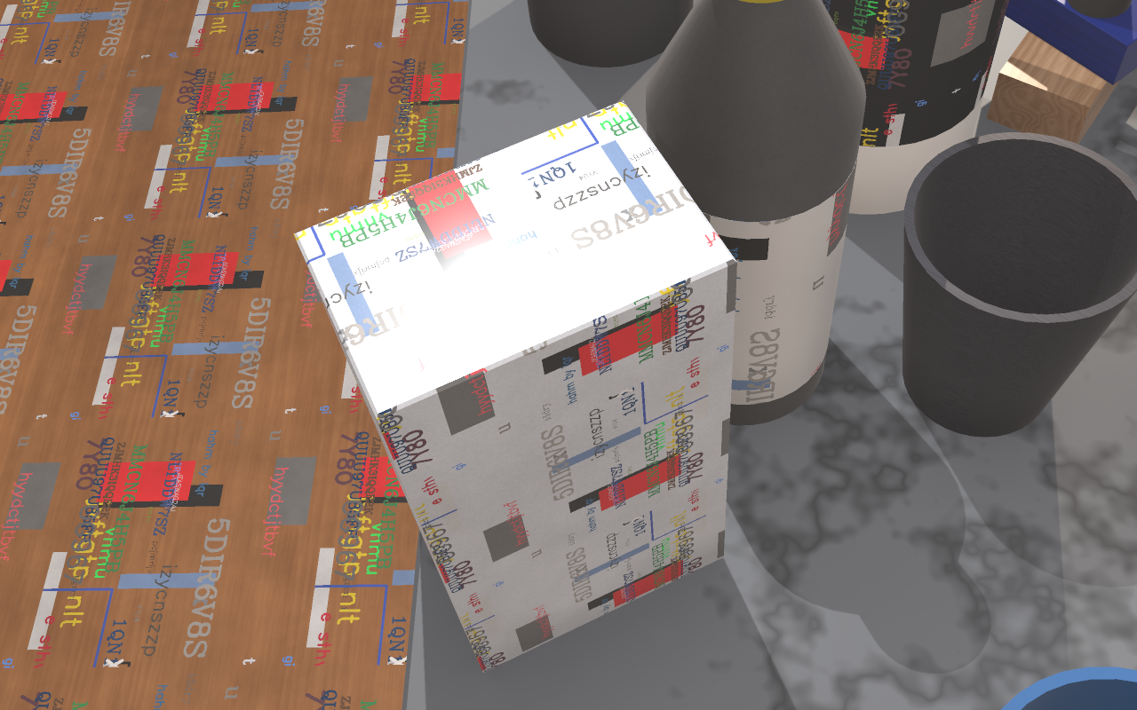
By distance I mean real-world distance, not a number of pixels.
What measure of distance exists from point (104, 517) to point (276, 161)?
455mm

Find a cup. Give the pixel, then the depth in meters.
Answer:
(1015, 256), 0.445 meters

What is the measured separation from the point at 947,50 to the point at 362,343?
0.254 m

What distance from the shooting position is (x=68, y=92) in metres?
1.524

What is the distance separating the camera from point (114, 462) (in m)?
1.232

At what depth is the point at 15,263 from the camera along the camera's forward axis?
1.383 m

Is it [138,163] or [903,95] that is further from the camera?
[138,163]

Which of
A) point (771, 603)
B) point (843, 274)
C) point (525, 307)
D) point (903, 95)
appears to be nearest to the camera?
point (525, 307)

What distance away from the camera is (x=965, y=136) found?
1.615 ft

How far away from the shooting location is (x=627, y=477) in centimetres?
35.3

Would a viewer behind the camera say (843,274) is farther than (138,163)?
No

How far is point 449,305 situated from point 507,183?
3.8 centimetres

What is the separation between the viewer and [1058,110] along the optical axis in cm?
50.5

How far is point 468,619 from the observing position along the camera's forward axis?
0.379m

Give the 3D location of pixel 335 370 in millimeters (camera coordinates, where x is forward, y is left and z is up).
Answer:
(1269, 235, -16)

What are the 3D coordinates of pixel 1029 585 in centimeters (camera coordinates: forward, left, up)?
(41.8, -15.3, -7.6)

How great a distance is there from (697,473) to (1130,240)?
0.157 meters

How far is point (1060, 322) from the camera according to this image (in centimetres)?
36.9
